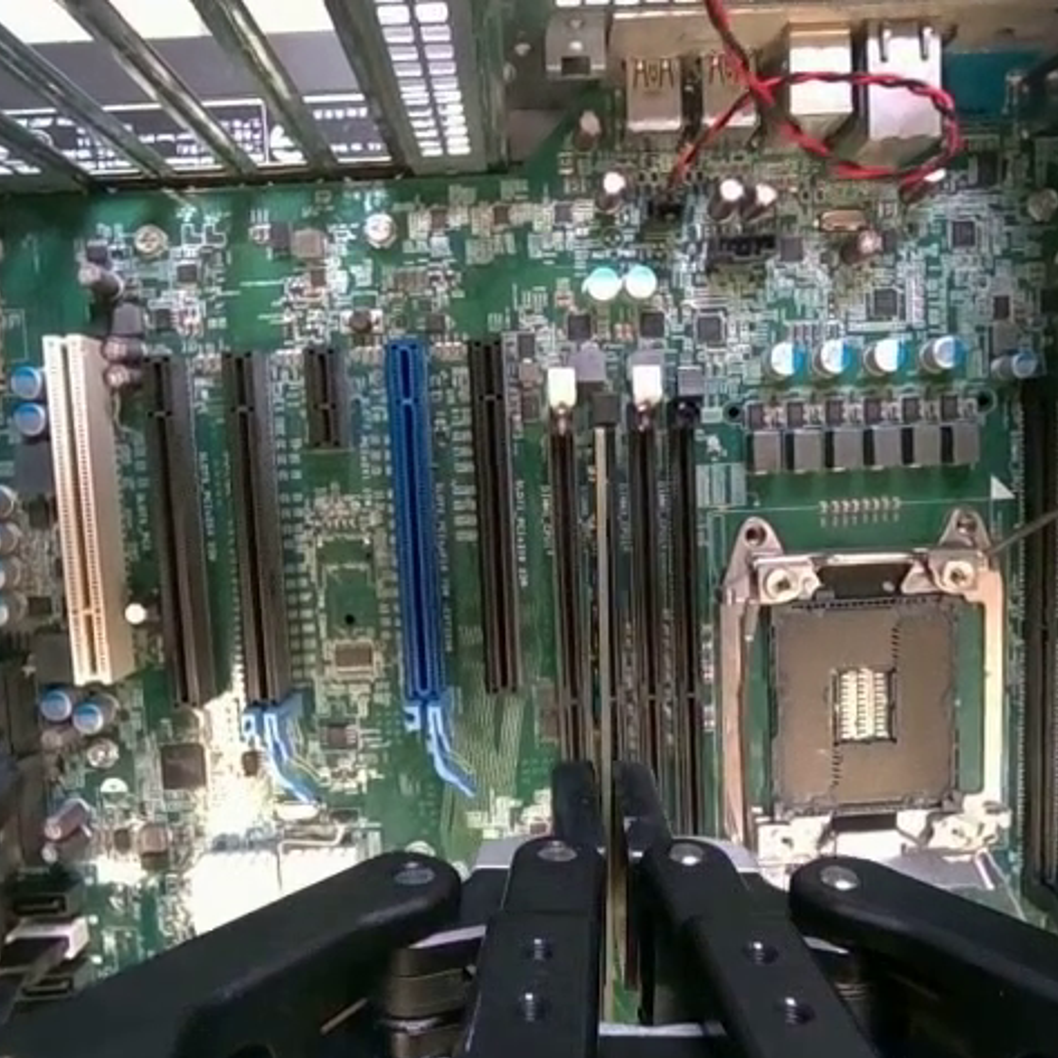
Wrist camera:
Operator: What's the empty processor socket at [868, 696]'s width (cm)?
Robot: 4.9cm
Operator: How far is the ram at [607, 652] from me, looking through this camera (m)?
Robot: 0.231m
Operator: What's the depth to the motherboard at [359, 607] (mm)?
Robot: 233mm
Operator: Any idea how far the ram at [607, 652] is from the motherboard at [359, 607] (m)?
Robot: 0.067m
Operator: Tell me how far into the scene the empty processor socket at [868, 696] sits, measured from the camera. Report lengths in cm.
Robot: 23.6cm
